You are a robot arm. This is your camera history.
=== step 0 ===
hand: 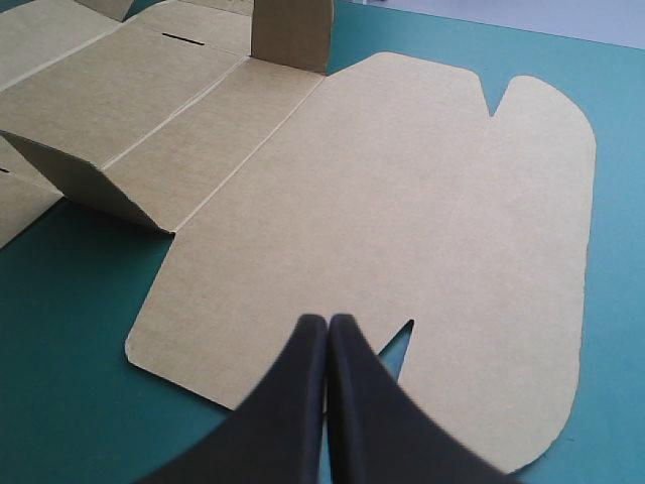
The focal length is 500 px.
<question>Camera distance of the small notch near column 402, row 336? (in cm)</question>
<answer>About 31.1 cm.</answer>
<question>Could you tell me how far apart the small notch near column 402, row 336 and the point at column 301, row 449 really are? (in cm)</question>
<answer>Somewhere around 25.4 cm.</answer>
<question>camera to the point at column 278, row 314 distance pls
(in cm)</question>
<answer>The camera is 31.5 cm from the point at column 278, row 314.</answer>
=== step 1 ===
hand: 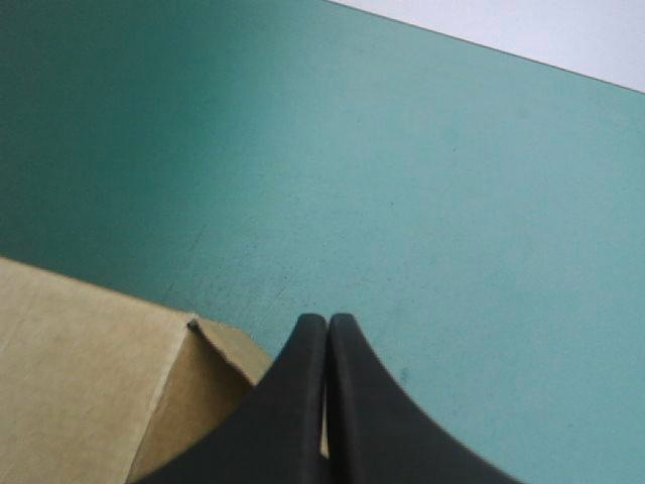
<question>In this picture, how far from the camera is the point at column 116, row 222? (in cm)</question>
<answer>About 39.4 cm from the camera.</answer>
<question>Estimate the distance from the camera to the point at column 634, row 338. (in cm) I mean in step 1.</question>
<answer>That's 41.6 cm.</answer>
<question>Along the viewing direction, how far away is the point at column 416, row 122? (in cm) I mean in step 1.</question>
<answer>46.9 cm from the camera.</answer>
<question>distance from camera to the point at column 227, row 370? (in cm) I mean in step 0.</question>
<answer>28.6 cm or so.</answer>
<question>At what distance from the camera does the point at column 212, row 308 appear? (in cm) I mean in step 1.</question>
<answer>Depth: 37.9 cm.</answer>
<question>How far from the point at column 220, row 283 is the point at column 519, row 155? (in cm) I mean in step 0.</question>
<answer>29.5 cm</answer>
